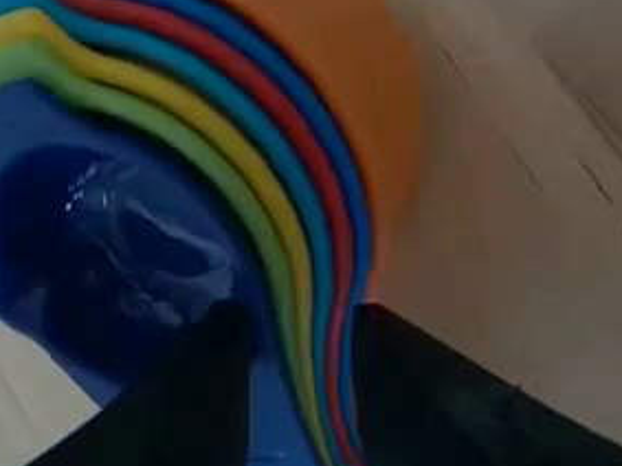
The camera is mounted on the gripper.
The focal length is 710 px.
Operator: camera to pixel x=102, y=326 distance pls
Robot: Roughly 11.9 centimeters.
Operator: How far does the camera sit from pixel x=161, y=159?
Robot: 10.4 centimeters, roughly.
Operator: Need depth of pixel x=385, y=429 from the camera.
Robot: It's 9.1 centimeters away.
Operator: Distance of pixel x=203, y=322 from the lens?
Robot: Approximately 9.3 centimeters.
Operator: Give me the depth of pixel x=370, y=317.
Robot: Somewhere near 9.9 centimeters.
